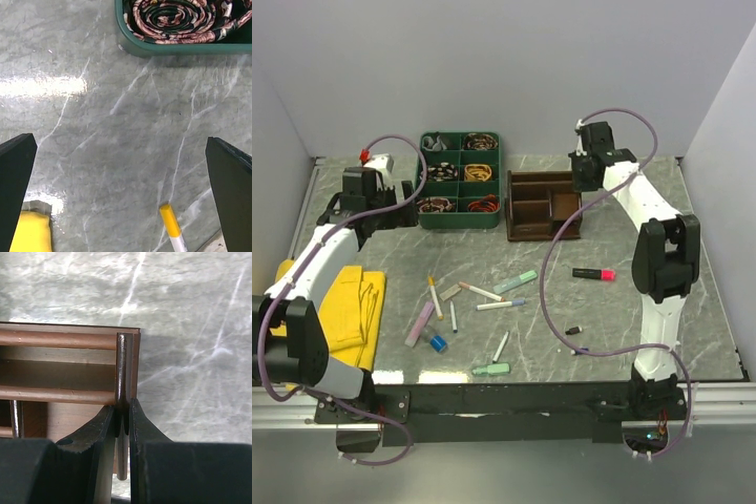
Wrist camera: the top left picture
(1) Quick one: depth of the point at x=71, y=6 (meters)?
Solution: ~0.282 m.
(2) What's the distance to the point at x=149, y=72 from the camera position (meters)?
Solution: ~0.298 m.
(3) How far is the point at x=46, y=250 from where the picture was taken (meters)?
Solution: ~0.282 m.
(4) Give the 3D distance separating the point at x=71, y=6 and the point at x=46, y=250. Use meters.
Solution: ~0.229 m.
